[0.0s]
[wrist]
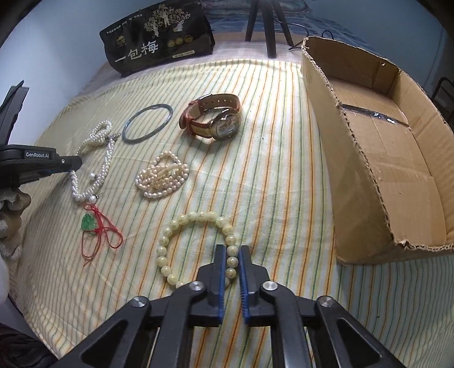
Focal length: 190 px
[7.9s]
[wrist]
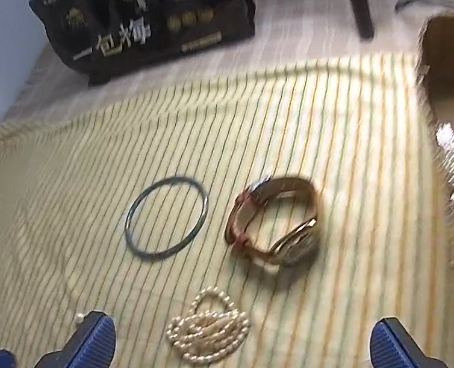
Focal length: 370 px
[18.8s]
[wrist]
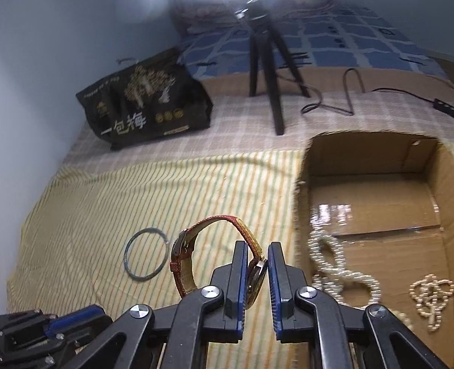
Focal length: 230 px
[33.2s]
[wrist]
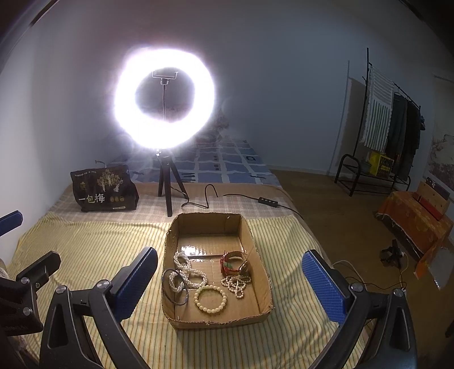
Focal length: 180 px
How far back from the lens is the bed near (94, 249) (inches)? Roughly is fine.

That's 13 in.

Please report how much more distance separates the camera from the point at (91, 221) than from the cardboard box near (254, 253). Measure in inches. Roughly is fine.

Estimated 3 in.

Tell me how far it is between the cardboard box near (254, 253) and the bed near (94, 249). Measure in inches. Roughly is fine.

16 in or so.

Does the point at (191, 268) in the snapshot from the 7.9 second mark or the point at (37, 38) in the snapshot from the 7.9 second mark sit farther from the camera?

I'd go with the point at (37, 38) in the snapshot from the 7.9 second mark.

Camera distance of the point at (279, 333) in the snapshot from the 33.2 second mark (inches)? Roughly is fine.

Around 9 in.

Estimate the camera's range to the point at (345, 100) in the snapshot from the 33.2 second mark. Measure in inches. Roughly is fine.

60 in, roughly.

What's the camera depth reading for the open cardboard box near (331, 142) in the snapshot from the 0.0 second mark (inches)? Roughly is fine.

The open cardboard box near (331, 142) in the snapshot from the 0.0 second mark sits about 5 in away.

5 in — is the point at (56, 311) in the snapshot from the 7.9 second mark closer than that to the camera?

No

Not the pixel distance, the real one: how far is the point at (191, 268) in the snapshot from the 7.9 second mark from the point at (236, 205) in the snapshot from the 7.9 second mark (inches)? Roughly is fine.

roughly 2 in

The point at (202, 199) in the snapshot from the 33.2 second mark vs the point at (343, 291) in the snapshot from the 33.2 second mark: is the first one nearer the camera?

No

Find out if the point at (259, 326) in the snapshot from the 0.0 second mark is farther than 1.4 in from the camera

Yes

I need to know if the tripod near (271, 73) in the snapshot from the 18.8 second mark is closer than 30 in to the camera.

Yes

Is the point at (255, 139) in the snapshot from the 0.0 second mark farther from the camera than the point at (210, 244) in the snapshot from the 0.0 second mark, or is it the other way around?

My answer is the point at (255, 139) in the snapshot from the 0.0 second mark.

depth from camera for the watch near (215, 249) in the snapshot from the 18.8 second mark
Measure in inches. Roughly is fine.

About 10 in from the camera.

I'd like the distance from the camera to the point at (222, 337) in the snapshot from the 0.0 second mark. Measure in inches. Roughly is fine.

3 in.

